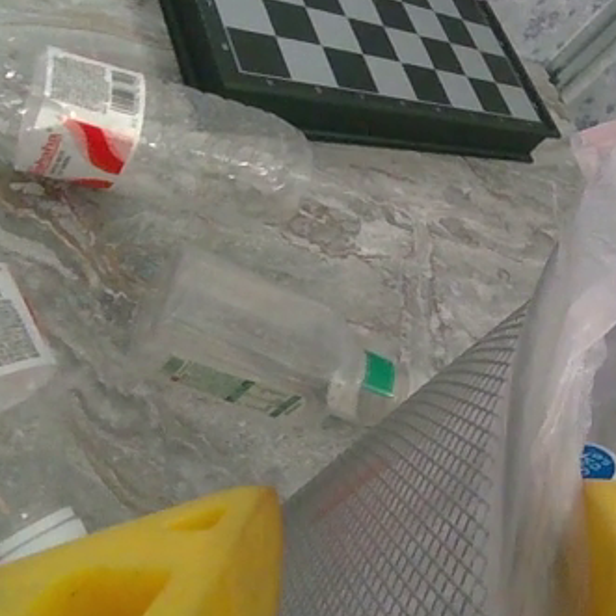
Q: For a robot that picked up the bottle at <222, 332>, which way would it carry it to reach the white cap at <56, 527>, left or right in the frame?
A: left
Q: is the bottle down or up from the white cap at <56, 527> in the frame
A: up
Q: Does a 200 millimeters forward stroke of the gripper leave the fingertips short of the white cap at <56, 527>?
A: no
